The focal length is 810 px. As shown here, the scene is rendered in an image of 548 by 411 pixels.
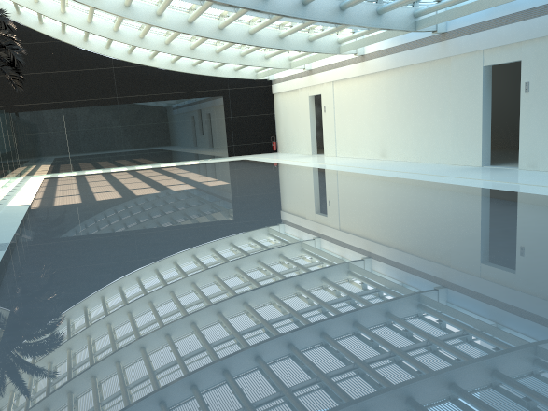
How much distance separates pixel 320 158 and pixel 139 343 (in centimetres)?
2588

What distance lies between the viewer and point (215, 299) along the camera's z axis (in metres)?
7.58

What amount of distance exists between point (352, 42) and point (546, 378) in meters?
22.9

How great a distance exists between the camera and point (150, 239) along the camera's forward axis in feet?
40.4

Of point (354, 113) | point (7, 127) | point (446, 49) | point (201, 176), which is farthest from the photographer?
point (7, 127)

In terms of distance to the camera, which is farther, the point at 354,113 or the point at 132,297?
the point at 354,113

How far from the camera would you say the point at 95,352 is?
19.6 ft

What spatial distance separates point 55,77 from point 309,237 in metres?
29.5

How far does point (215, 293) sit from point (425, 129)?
673 inches

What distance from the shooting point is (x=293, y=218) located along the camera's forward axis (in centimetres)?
1360

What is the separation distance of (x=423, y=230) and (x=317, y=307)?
4.45 meters

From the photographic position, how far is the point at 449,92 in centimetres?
2245

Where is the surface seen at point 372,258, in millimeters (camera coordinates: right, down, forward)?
(1092, 577, 9151)

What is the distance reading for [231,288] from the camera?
8059 mm

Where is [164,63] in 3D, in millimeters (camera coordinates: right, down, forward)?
(-4868, -6046, 38793)

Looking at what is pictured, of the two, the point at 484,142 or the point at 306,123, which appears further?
the point at 306,123

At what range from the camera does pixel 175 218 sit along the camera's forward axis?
1508 centimetres

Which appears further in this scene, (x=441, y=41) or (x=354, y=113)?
(x=354, y=113)

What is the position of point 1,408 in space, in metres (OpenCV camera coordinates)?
(-1.66, 1.20, 4.79)

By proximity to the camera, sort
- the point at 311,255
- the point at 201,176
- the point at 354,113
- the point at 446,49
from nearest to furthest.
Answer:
the point at 311,255 → the point at 446,49 → the point at 201,176 → the point at 354,113

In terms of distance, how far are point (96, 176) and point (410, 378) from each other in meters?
29.7

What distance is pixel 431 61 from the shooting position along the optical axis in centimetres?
2341

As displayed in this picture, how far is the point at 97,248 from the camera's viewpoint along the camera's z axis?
11751 millimetres
